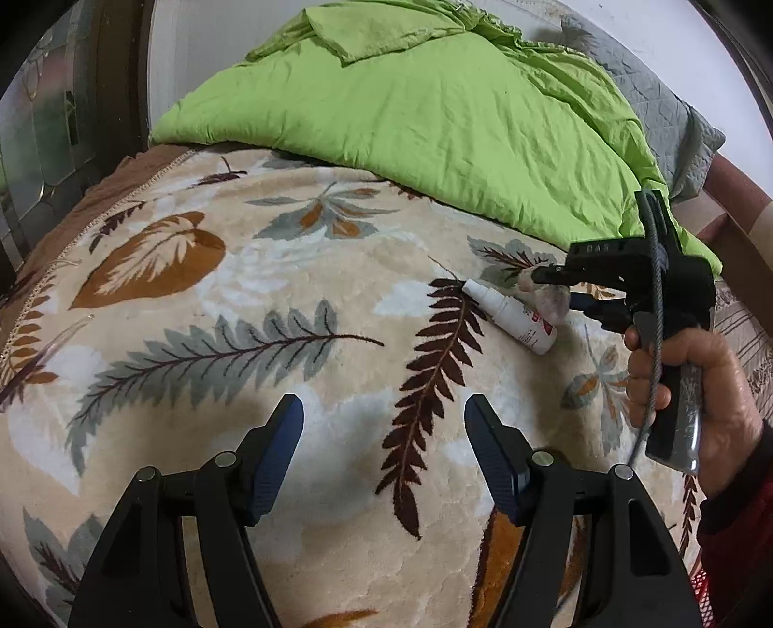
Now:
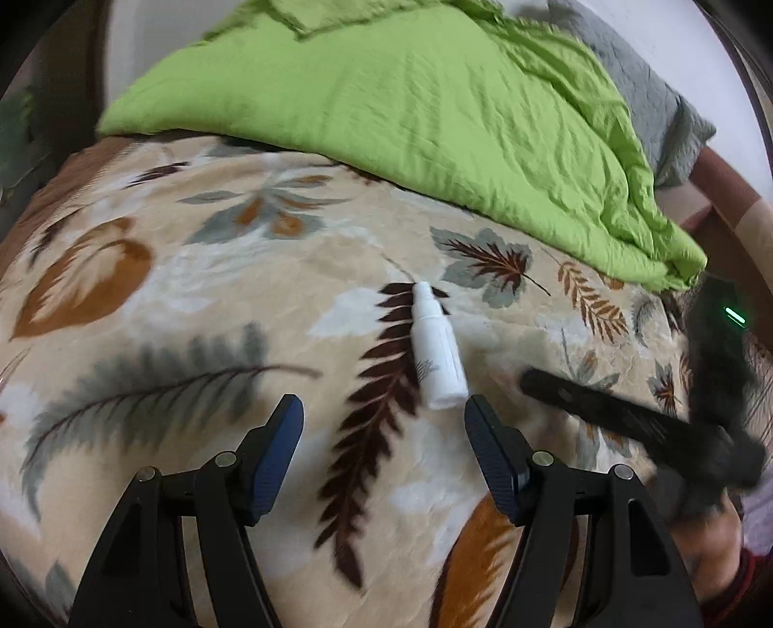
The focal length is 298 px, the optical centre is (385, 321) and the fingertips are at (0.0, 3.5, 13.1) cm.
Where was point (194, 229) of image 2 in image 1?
[263, 226]
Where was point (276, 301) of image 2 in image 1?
[343, 285]
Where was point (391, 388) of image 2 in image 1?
[441, 361]
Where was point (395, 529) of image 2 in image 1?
[447, 479]
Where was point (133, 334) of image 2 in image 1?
[209, 306]
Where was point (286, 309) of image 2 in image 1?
[353, 292]
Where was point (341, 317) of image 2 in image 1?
[399, 301]
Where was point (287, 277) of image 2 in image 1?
[352, 267]
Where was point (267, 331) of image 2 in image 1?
[337, 308]
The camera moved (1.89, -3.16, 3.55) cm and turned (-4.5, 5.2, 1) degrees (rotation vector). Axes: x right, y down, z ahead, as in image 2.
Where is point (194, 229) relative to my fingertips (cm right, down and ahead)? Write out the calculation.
Same point in image 1: (263, 226)
Lens distortion: too large to triangulate
Depth by eye ≈ 20.9 cm
Right of the camera ≈ -16.4 cm
Down from the camera ≈ -7.9 cm
From the fingertips = (right, down, depth) − fingertips = (-16.4, -7.9, 20.9) − (0.0, 3.5, 13.1) = (-16.4, -11.4, 7.8) cm
Between the fingers? no
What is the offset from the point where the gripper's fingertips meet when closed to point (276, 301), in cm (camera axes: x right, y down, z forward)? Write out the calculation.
Same point in image 1: (343, 285)
Lens distortion: small
Without the rotation = (343, 285) rotated by (4.5, -5.2, -1) degrees = (313, 261)
Shift in y = 261 − 301 = -40 px
Pixels from centre = 261 − 321 = -60 px
Depth = (focal length × move down − pixels from centre × move ahead) / shift = (298 × (-3.16) − (-60) × 3.55) / (-40) = (-941.68 − (-213)) / (-40) = -728.68 / (-40) = 18.2 cm
Right of the camera ≈ -7.0 cm
Down from the camera ≈ -1.3 cm
From the fingertips = (right, down, depth) − fingertips = (-7.0, -1.3, 18.2) − (0.0, 3.5, 13.1) = (-7.0, -4.8, 5.1) cm
Between the fingers? no
